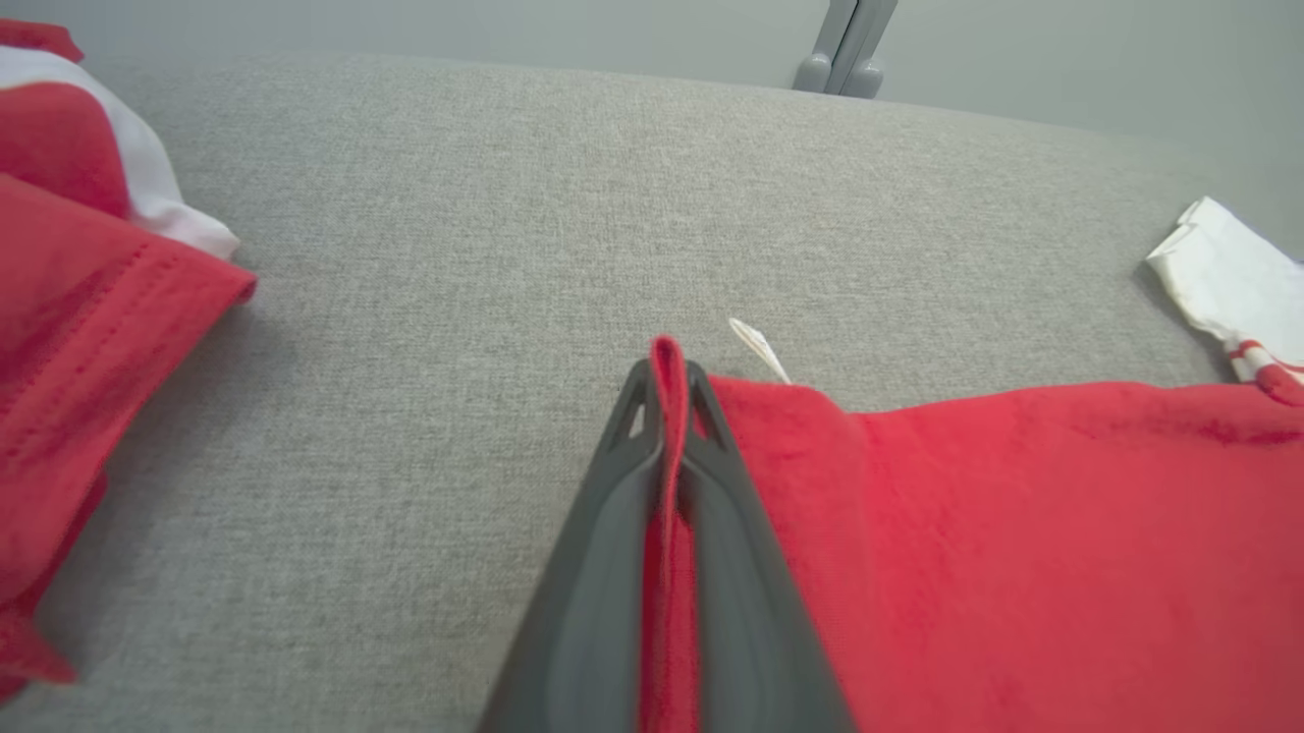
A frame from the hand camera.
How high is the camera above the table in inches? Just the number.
4.8
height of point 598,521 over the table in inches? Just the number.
2.2
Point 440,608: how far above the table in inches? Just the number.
0.0
